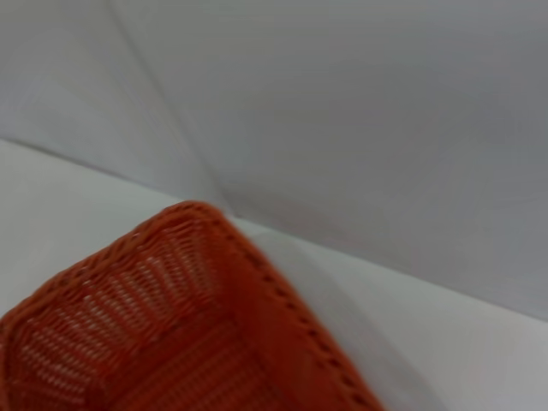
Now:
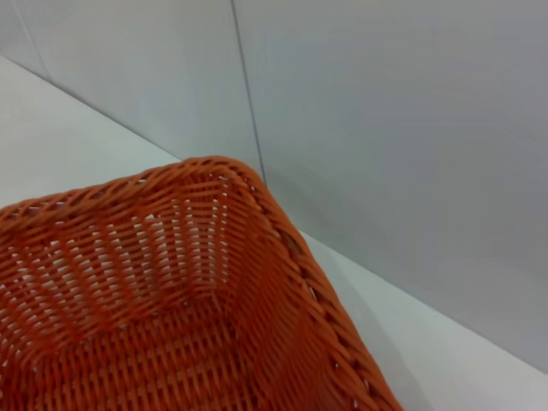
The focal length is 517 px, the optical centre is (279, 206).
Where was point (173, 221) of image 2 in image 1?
[167, 256]
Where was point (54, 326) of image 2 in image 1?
[106, 353]
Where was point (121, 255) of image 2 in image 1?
[137, 291]
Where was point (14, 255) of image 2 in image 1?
[62, 314]
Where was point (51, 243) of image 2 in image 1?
[85, 298]
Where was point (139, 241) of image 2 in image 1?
[148, 277]
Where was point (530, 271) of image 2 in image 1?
[419, 232]
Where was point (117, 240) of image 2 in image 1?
[132, 281]
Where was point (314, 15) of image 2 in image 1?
[222, 93]
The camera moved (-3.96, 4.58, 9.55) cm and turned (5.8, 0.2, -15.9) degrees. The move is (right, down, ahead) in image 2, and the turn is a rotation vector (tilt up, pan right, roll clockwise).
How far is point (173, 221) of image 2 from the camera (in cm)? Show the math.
Match in image 1: (167, 256)
Lens distortion: small
Corrected for the turn = (167, 256) rotated by (-5.8, -0.2, 15.9) degrees = (147, 275)
Shift in y = 275 - 221 = 54 px
Pixels from centre = 275 - 206 = 69 px
Depth = (focal length * move down - pixels from centre * move ahead) / shift = (517 * 4.58 - 69 * 9.55) / 54 = (2367.86 - 658.95) / 54 = 1708.91 / 54 = 31.6 cm
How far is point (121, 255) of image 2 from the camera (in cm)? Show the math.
Match in image 1: (137, 291)
Lens distortion: small
Corrected for the turn = (137, 291) rotated by (-5.8, -0.2, 15.9) degrees = (107, 302)
Shift in y = 302 - 255 = 47 px
Pixels from centre = 302 - 206 = 96 px
Depth = (focal length * move down - pixels from centre * move ahead) / shift = (517 * 4.58 - 96 * 9.55) / 47 = (2367.86 - 916.8) / 47 = 1451.06 / 47 = 30.9 cm
